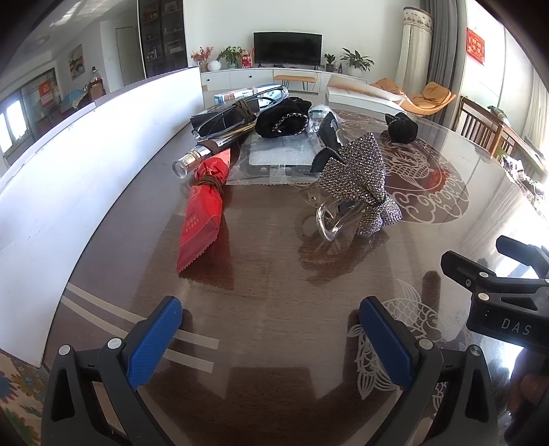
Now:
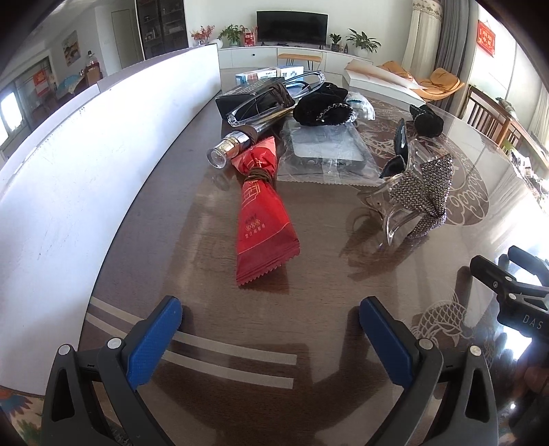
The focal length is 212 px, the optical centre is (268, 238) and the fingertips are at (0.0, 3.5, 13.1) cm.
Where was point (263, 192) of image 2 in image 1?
[204, 193]
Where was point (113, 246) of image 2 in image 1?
[91, 242]
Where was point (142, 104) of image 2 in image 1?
[123, 123]
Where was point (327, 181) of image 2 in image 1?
[272, 182]
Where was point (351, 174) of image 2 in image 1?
[299, 176]
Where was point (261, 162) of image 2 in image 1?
[211, 169]
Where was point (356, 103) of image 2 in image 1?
[318, 113]
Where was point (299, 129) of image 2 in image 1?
[260, 141]
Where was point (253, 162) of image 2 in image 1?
[205, 170]
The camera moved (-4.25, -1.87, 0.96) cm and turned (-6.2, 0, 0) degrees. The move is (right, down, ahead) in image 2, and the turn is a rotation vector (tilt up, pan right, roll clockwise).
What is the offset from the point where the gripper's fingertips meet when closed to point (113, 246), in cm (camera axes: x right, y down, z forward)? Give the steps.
Same point in image 1: (91, 242)
Lens distortion: noticeable, but triangulation still works here
With the camera's turn undone = (91, 242) rotated by (6.2, 0, 0) degrees = (90, 219)
Parallax in y = 219 - 246 = -27 px
Pixels from centre = 219 - 238 = -19 px
Depth = (focal length * move down - pixels from centre * move ahead) / parallax = (212 * (-1.87) - (-19) * 0.96) / (-27) = (-396.44 - (-18.24)) / (-27) = -378.2 / (-27) = 14.0 cm
Right of the camera ≈ -12.8 cm
Down from the camera ≈ 0.7 cm
Offset = (right, down, depth) - fingertips = (-12.8, 0.7, 14.0) - (0.0, 3.5, 13.1) = (-12.8, -2.8, 0.9) cm
Between the fingers? no
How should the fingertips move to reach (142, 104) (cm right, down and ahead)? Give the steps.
Same point in image 1: (123, 123)
Lens distortion: too large to triangulate
Estimated depth ≈ 14.0 cm
Right of the camera ≈ -11.6 cm
Down from the camera ≈ -12.3 cm
Offset = (right, down, depth) - fingertips = (-11.6, -12.3, 14.0) - (0.0, 3.5, 13.1) = (-11.6, -15.8, 0.9) cm
Between the fingers? no
